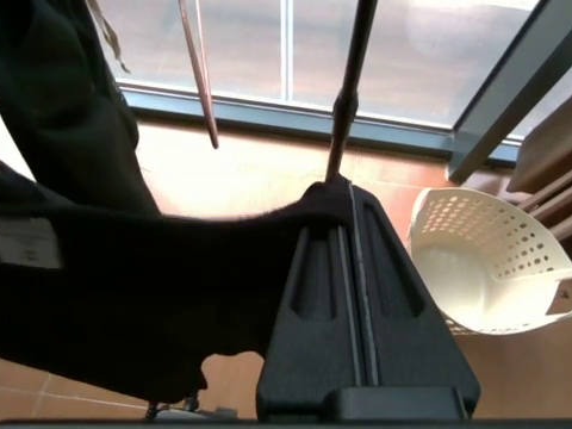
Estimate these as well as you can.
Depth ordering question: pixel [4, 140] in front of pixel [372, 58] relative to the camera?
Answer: No
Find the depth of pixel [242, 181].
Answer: Approx. 124.0 centimeters
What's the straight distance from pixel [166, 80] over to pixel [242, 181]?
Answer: Approx. 42.8 centimeters
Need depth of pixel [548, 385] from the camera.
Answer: Approx. 107.4 centimeters
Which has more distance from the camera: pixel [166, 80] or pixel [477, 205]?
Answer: Pixel [166, 80]
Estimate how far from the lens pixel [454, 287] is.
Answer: Approx. 114.4 centimeters
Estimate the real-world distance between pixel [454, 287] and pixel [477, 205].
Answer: Approx. 27.8 centimeters
